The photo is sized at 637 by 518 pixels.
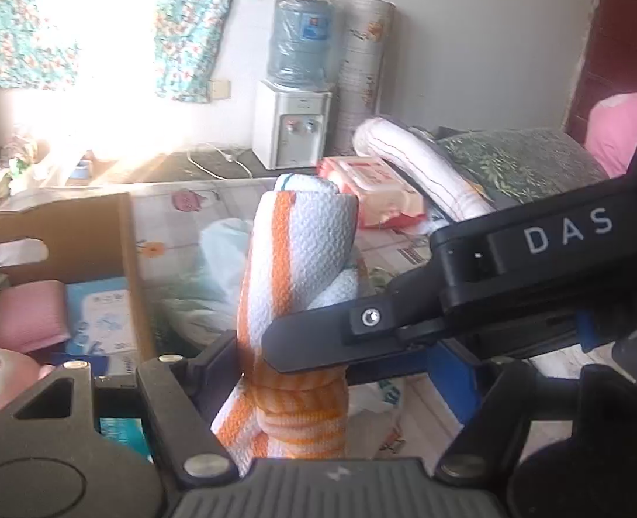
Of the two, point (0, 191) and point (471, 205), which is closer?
point (471, 205)

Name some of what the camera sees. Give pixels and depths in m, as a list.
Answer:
- cardboard box [131, 247]: 0.348 m
- cluttered bed [192, 212]: 0.631 m

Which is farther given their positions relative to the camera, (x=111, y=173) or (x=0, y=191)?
(x=111, y=173)

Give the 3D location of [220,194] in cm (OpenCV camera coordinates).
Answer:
(-15.9, -10.2, 68.4)

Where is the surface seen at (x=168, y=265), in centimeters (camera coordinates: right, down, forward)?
(-18.8, 0.9, 52.7)

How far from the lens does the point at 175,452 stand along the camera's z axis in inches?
2.57

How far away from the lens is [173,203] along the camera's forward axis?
64.9 cm

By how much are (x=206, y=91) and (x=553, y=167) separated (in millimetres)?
1524

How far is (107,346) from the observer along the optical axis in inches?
14.54

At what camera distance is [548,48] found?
2.232 metres

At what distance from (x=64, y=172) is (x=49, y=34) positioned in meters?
0.591

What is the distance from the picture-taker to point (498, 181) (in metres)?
0.644

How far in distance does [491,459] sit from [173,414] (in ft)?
0.188

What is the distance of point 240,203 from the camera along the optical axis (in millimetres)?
669

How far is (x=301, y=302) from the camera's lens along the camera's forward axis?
143 millimetres

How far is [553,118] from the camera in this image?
8.464 feet

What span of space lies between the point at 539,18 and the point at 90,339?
275.0cm

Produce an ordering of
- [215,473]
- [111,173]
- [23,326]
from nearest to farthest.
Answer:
1. [215,473]
2. [23,326]
3. [111,173]
